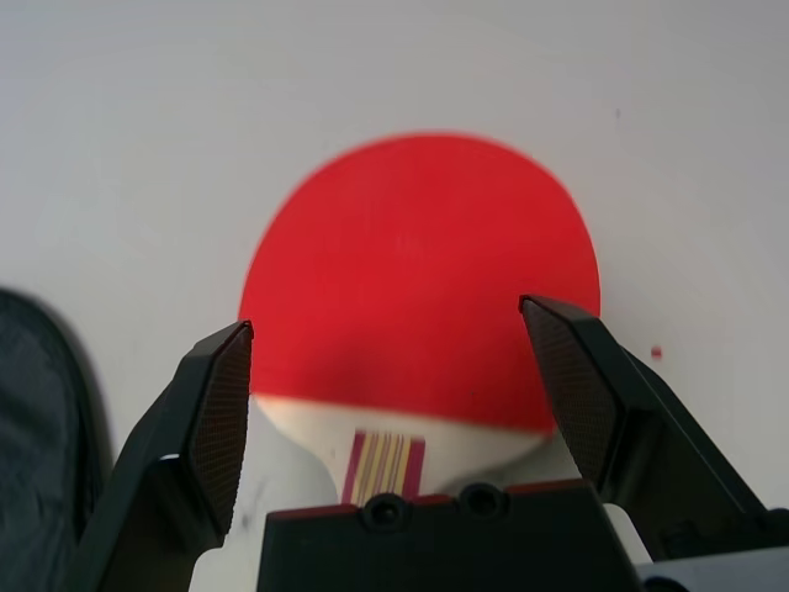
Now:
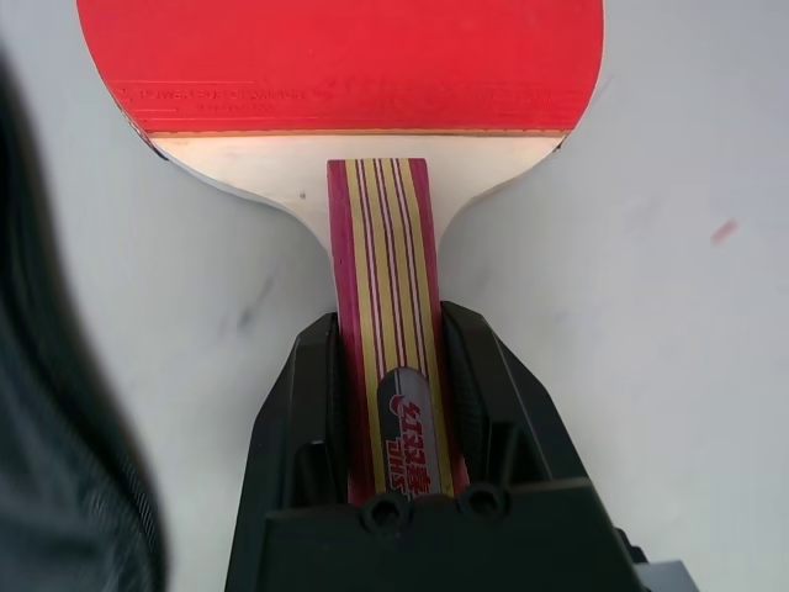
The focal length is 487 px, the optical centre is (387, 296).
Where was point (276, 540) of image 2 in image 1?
on the gripper
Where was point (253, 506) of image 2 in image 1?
on the gripper
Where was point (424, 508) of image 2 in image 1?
on the gripper
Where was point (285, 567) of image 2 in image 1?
on the gripper
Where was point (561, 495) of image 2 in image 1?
on the gripper
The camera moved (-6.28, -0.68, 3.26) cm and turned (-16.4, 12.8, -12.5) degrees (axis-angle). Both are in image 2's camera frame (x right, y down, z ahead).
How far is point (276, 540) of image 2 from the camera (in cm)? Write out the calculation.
In image 1: it moves with the camera, so can't triangulate
Estimated depth ~ 6.3 cm
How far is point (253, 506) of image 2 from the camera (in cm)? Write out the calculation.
In image 1: it moves with the camera, so can't triangulate
Estimated depth ~ 7.0 cm
